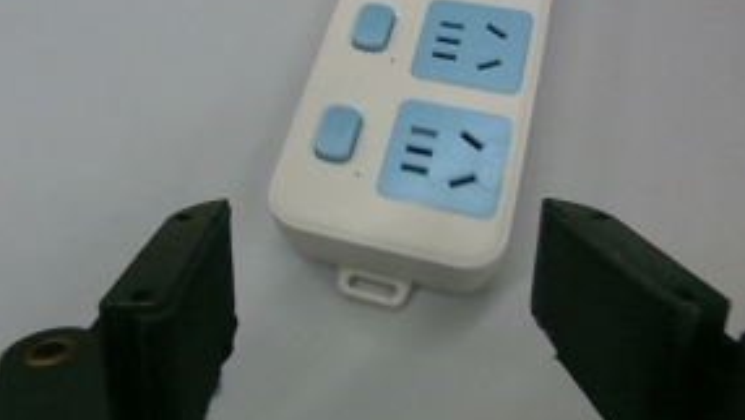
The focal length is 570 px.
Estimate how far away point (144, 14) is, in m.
0.246
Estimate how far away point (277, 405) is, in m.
0.172
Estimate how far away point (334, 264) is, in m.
0.190
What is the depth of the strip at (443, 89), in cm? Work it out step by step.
Physical span ≈ 7.1 cm
Edge pixels: (312, 65), (533, 106)
Span in pixels = √((533 − 312)² + (106 − 65)²) = 225 px
Distance = focal length × physical span / span in pixels = 570 × 7.1 / 225 = 18.0 cm
